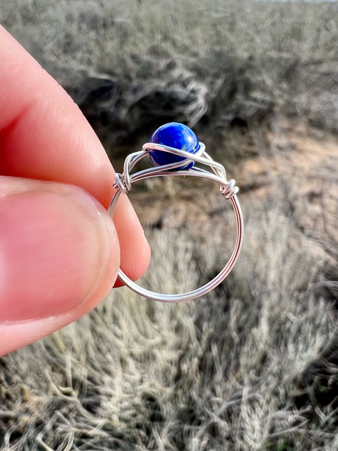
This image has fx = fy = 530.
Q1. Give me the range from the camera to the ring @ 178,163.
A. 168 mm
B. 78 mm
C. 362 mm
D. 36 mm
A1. B

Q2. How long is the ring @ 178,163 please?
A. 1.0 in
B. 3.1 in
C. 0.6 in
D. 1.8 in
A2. A

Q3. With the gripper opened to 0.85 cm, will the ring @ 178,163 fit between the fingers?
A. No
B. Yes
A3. A

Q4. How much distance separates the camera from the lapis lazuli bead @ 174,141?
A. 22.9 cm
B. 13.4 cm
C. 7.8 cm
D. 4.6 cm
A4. C

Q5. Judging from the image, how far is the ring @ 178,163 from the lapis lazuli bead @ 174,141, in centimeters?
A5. 0.3 cm

